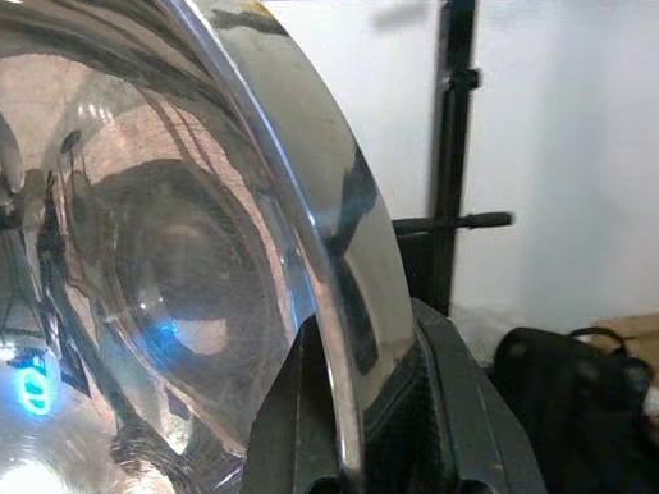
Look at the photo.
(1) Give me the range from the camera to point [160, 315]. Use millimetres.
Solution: 135
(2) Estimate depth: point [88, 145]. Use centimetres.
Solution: 12.3
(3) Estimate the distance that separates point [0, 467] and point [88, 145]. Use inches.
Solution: 4.1
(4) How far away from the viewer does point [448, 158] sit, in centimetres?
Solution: 89.6
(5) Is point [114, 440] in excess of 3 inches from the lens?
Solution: Yes.
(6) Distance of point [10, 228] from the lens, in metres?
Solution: 0.142
